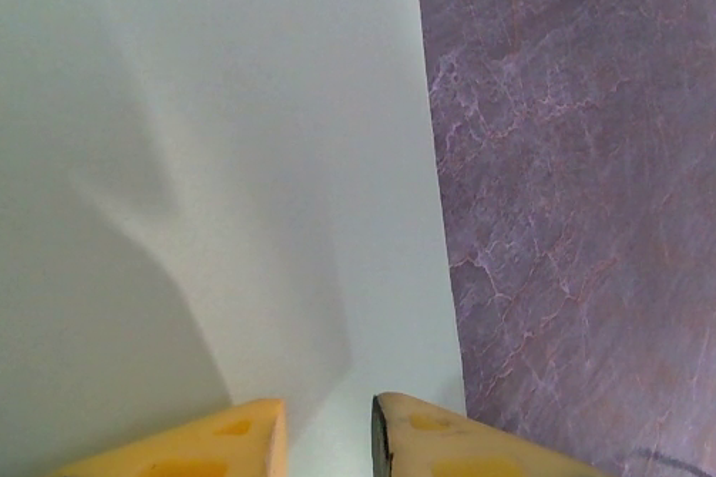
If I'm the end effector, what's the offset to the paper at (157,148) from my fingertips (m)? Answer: 0.025 meters left / 0.045 meters up / 0.009 meters forward.
